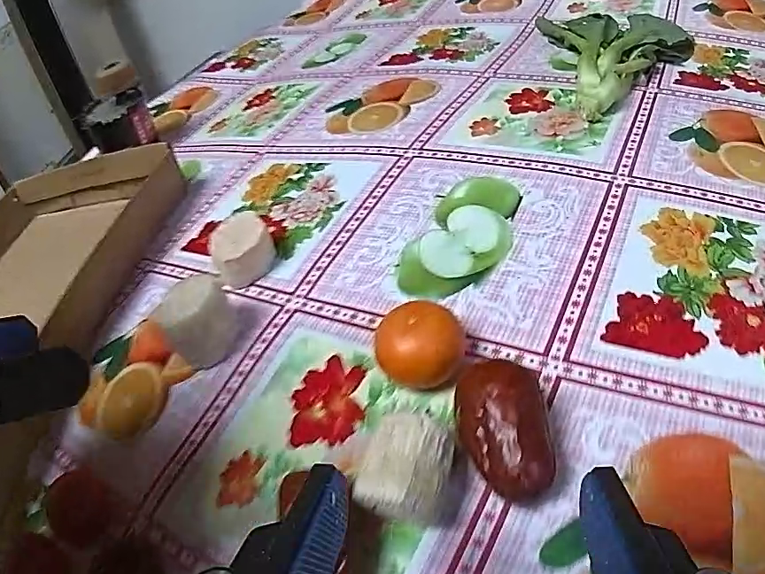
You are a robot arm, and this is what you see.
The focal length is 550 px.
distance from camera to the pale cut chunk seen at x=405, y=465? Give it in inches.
6.2 in.
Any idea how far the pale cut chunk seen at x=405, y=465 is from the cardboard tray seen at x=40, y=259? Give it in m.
0.353 m.
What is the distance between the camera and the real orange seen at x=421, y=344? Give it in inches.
7.5 in.
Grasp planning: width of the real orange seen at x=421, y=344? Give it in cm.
3.4 cm.
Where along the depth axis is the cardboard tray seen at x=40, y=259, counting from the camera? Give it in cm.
31.8 cm.
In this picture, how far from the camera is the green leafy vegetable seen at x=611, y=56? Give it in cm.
32.0 cm.
